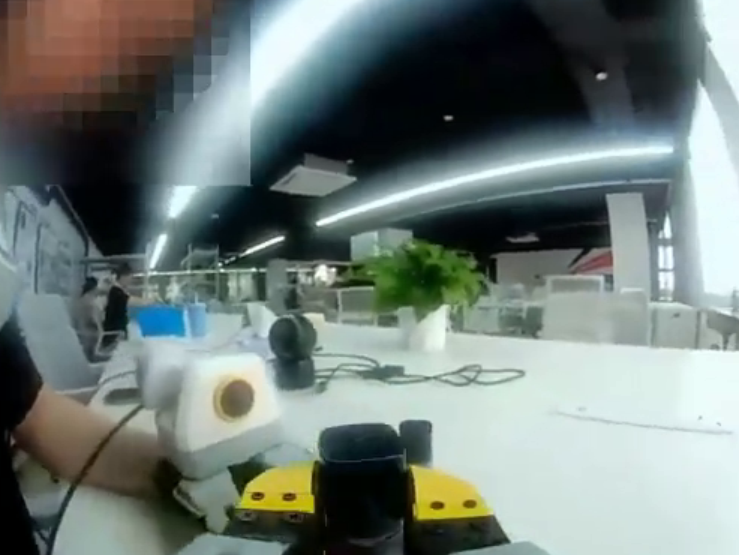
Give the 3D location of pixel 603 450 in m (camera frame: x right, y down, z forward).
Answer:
(0.248, 0.174, 0.229)

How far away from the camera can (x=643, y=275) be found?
309.6 centimetres

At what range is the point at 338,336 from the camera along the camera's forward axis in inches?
45.44

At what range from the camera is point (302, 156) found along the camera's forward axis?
3.601 meters

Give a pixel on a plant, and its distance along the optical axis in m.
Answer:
(421, 282), 0.825 m

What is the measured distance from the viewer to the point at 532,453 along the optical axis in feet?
0.865

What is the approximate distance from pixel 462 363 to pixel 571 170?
3900 mm

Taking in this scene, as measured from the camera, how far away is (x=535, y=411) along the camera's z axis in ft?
1.226

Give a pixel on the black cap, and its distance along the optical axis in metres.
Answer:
[362, 470], 0.084 metres

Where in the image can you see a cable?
(436, 377)

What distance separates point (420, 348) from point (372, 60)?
2301 millimetres

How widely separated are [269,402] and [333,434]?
101 millimetres

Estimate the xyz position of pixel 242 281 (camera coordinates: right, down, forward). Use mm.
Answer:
(-2269, 28, 5358)

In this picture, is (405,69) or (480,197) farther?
(480,197)

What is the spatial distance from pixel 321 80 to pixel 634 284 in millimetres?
4413

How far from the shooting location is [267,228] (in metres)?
5.592

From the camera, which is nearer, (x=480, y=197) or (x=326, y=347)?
(x=326, y=347)

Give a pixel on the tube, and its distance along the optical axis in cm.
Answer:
(414, 440), 19.5 cm

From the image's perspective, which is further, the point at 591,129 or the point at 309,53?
the point at 591,129

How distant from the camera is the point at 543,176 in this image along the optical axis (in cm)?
359.8

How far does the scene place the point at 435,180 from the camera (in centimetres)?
415.3
